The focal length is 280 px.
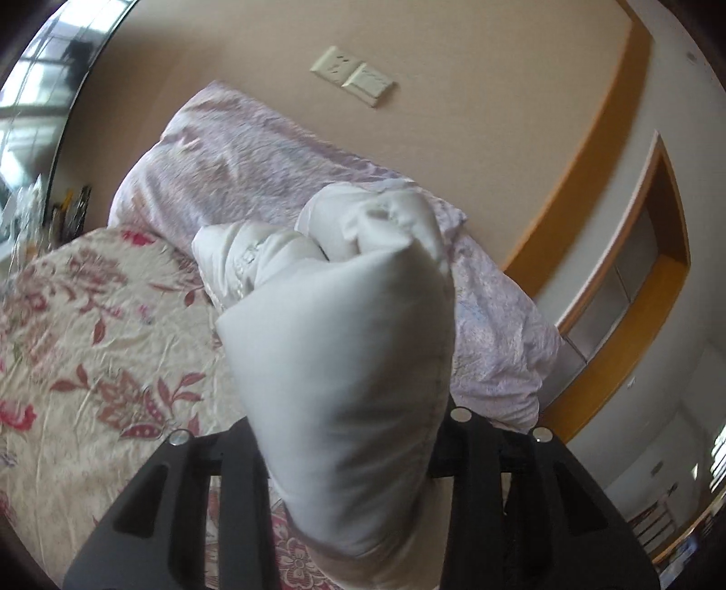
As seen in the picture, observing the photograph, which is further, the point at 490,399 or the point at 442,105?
the point at 490,399

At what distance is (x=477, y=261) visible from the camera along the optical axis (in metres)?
0.588

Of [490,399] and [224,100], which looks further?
[490,399]

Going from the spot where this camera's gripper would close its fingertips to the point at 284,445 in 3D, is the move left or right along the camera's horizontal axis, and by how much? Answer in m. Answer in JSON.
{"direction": "left", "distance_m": 0.017}

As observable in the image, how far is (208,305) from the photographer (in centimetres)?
35.6

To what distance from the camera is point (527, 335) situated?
23.95 inches

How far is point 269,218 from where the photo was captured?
43.6cm

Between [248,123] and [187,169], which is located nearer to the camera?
[187,169]

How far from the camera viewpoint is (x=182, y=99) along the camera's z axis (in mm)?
433

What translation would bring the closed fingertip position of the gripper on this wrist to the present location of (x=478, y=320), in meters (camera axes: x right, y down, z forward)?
(0.250, 0.016, 0.427)

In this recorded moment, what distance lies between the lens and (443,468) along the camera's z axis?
6.7 cm

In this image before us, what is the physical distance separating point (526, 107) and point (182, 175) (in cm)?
79.8

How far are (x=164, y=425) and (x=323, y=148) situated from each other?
50.5cm

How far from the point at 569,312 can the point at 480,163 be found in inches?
23.76

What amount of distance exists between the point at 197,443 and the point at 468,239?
2.031 feet

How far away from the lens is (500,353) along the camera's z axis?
1.849 feet

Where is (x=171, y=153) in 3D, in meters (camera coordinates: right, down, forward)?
(-0.344, -0.260, 0.365)

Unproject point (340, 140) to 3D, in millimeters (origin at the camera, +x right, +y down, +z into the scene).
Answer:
(-46, -339, 534)

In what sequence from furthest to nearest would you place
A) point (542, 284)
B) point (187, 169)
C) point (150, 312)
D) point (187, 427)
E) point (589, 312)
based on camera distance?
point (589, 312) > point (542, 284) > point (187, 169) > point (150, 312) > point (187, 427)

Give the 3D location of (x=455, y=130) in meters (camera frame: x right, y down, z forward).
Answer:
(0.218, -0.386, 0.536)

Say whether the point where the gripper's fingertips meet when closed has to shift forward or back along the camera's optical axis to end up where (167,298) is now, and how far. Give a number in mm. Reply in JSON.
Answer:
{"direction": "forward", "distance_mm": 177}

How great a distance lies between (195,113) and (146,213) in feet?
0.755

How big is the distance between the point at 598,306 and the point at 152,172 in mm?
1908

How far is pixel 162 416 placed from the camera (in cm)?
18.8

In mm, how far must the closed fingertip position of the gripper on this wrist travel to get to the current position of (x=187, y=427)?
194

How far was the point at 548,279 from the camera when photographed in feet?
2.311

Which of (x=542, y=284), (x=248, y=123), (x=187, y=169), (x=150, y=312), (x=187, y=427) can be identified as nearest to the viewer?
(x=187, y=427)
